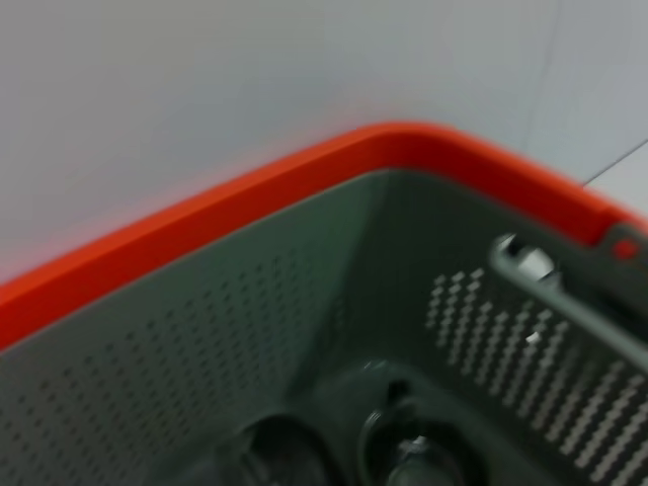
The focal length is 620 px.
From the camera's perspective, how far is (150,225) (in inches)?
9.96

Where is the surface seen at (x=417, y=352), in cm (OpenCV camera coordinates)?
(6.5, 6.9, 40.1)

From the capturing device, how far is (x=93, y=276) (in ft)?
0.795

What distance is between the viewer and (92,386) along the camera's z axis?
27.6 cm

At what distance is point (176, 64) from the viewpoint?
0.233 metres

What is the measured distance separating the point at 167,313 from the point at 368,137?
0.414 feet

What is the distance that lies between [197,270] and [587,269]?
0.175 m

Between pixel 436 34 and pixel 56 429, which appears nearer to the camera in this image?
pixel 56 429

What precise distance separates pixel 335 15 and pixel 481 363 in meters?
0.213

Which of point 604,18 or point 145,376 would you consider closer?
point 145,376

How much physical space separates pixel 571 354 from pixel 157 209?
21.1 centimetres

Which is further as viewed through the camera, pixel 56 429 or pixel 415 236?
pixel 415 236

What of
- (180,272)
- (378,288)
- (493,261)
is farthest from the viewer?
(378,288)

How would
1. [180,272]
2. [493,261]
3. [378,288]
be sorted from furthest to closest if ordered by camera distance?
[378,288] > [493,261] > [180,272]

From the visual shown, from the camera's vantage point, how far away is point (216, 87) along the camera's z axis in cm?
24.9

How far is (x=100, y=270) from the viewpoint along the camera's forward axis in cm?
24.3

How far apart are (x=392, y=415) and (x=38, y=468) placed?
0.183 metres

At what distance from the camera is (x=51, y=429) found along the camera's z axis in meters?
0.274

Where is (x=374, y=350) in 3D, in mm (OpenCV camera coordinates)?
(38, 70, 410)

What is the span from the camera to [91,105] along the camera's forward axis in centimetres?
22.0

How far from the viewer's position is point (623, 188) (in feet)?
1.816

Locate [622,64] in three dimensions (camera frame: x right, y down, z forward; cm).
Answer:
(23.5, -14.1, 48.0)
